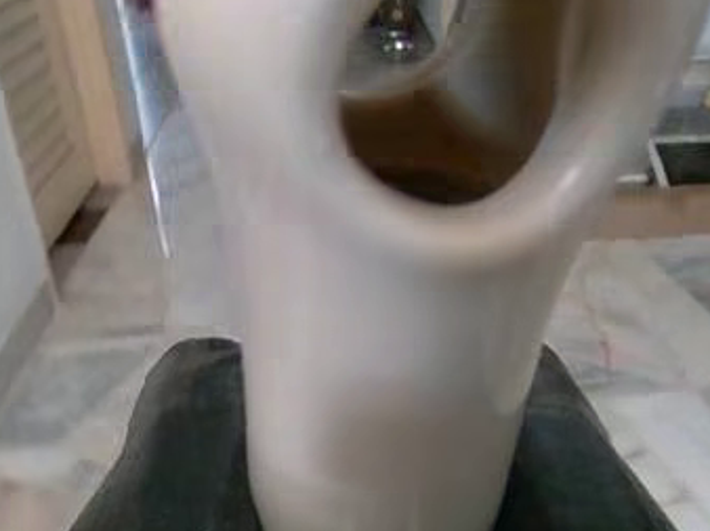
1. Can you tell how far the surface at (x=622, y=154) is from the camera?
Approx. 7.8cm
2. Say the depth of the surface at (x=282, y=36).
Approx. 6.1cm
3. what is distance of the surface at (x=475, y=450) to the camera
Approx. 6.1cm
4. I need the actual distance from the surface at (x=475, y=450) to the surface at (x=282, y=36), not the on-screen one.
Approx. 3.2cm
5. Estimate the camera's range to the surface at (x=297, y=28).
Approx. 6.0cm
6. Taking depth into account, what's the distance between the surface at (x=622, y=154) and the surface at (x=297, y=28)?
Approx. 3.3cm
